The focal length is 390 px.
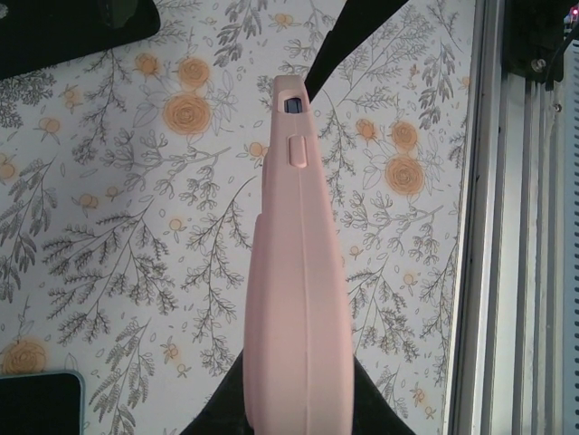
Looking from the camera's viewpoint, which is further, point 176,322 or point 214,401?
point 176,322

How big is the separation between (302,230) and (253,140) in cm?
28.3

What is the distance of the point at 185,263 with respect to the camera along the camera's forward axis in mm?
305

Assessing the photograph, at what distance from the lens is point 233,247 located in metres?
0.32

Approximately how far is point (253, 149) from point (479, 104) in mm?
245

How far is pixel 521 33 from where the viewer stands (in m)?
0.42

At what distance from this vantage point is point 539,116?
0.42 meters

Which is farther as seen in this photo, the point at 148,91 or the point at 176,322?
the point at 148,91

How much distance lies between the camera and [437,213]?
1.197 ft

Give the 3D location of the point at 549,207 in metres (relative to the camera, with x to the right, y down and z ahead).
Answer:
(0.261, -0.009, 0.390)

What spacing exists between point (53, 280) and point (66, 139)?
0.11 metres

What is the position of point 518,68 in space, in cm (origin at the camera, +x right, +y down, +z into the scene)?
(24.5, -15.9, 41.4)

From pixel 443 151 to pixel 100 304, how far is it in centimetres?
33.0

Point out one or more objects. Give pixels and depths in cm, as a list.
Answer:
- pink phone case [300, 290]: 5.9 cm
- black phone [49, 32]: 31.8 cm

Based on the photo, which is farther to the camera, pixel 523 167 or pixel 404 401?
pixel 523 167

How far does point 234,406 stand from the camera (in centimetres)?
6.1

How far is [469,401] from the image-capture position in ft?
1.08

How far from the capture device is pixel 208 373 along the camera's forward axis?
291 millimetres
